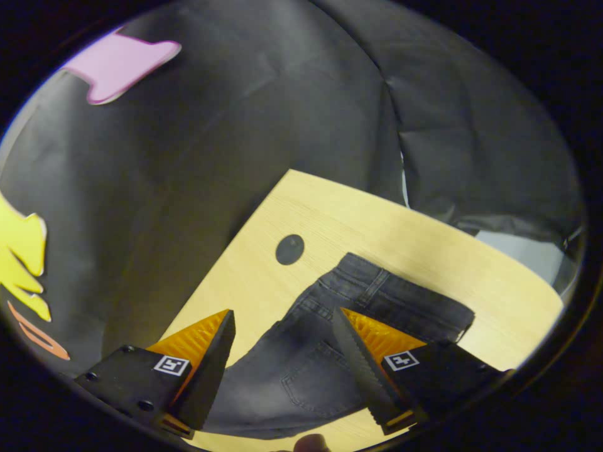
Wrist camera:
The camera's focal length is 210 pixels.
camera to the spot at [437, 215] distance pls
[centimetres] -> roughly 77 centimetres
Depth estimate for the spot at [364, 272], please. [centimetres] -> roughly 22 centimetres
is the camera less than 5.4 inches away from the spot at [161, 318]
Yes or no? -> no
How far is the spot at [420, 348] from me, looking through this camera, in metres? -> roughly 0.07 metres
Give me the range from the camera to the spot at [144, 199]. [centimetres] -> roughly 24 centimetres
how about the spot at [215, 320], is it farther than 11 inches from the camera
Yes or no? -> no
